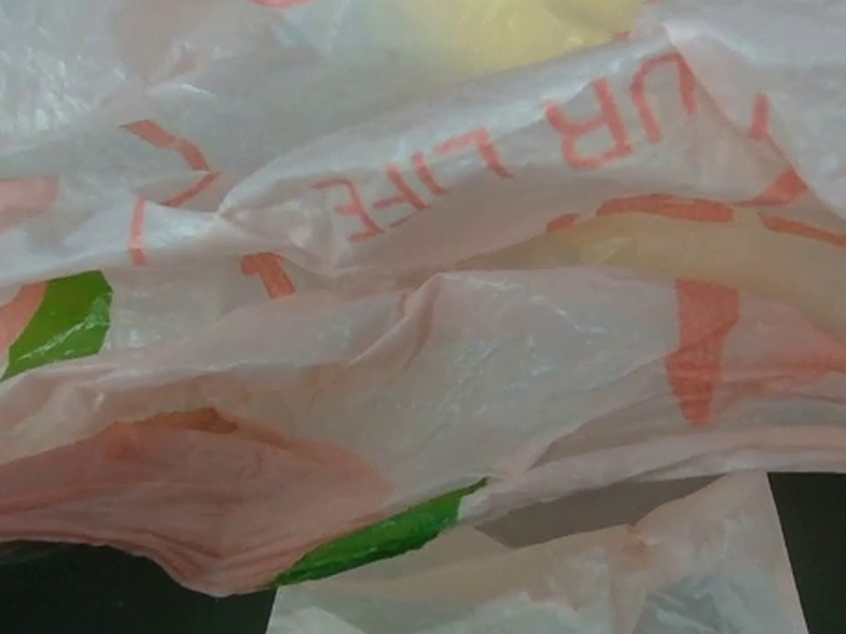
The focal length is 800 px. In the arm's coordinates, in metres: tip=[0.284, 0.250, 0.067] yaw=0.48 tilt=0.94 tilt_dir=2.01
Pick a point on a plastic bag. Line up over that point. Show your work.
Plastic bag: at (249, 288)
Going straight down, the gripper lands at: (535, 391)
Gap right in the picture ≈ -0.051 m
Gap up in the picture ≈ 0.020 m
Picture right, in the arm's axes = (cos(yaw), sin(yaw)) = (cos(0.48), sin(0.48)) = (0.887, 0.462)
Picture up, in the arm's axes = (-sin(yaw), cos(yaw)) = (-0.462, 0.887)
Move = gap right · picture right + gap up · picture up = -0.051 · (0.887, 0.462) + 0.020 · (-0.462, 0.887) = (-0.054, -0.006) m
Target = tip + move = (0.284, 0.250) + (-0.054, -0.006) = (0.230, 0.244) m
Length of the move = √((-0.054)² + (-0.006)²) = 0.054 m
Already lined up (within 0.02 m)? 0.054 ≥ 0.02, so no
